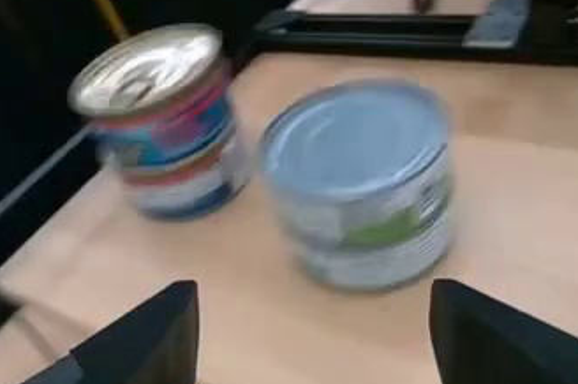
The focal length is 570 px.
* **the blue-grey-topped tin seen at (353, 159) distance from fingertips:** 14.9 cm.
